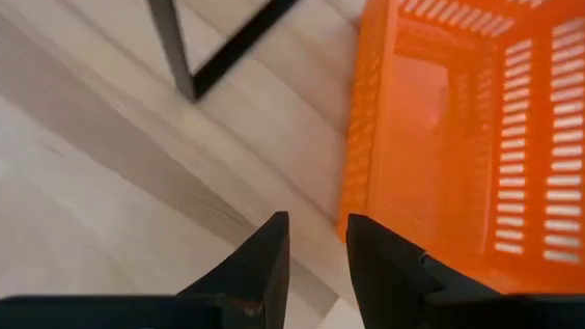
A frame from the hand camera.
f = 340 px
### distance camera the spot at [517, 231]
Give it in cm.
Roughly 17.4cm

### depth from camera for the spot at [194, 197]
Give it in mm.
Roughly 159mm

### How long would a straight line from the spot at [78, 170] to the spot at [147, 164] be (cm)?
Roughly 2.9cm

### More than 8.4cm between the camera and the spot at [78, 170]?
Yes

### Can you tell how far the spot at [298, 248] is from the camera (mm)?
Roughly 167mm

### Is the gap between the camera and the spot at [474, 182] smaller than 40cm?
Yes

